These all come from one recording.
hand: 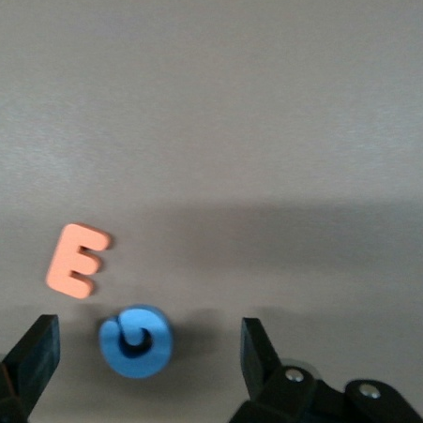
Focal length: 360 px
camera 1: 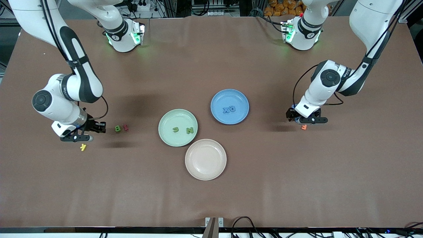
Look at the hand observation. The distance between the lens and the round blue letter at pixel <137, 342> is 164 mm.
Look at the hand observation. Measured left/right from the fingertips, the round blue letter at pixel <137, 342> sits 6 mm to the left.
